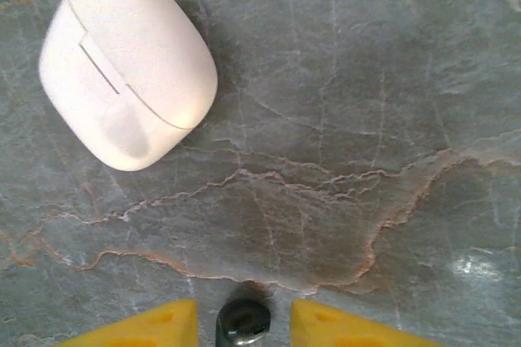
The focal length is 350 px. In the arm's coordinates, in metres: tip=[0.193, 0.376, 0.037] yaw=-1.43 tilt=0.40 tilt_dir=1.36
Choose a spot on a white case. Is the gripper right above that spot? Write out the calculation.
White case: pixel (129, 69)
Where the gripper would land: (266, 277)
Error right in the picture ≈ -0.028 m
Error up in the picture ≈ 0.063 m
Picture right, in the arm's axes = (cos(yaw), sin(yaw)) = (cos(-1.43), sin(-1.43)) = (0.140, -0.990)
Picture up, in the arm's axes = (-sin(yaw), cos(yaw)) = (0.990, 0.140)
Move = error right * picture right + error up * picture up = -0.028 * (0.140, -0.990) + 0.063 * (0.990, 0.140) = (0.058, 0.037) m
Target = tip + move = (0.193, 0.376) + (0.058, 0.037) = (0.251, 0.413) m
Length of the move = sqrt(0.058^2 + 0.037^2) = 0.069 m
Lined up (within 0.02 m)? 0.069 >= 0.02, so no
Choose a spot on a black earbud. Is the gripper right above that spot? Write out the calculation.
Black earbud: pixel (239, 326)
Where the gripper would land: (266, 277)
Error right in the picture ≈ -0.005 m
Error up in the picture ≈ -0.013 m
Picture right, in the arm's axes = (cos(yaw), sin(yaw)) = (cos(-1.43), sin(-1.43)) = (0.140, -0.990)
Picture up, in the arm's axes = (-sin(yaw), cos(yaw)) = (0.990, 0.140)
Move = error right * picture right + error up * picture up = -0.005 * (0.140, -0.990) + (-0.013) * (0.990, 0.140) = (-0.014, 0.003) m
Target = tip + move = (0.193, 0.376) + (-0.014, 0.003) = (0.179, 0.379) m
Length of the move = sqrt((-0.014)^2 + 0.003^2) = 0.014 m
Lined up (within 0.02 m)? 0.014 < 0.02, so yes
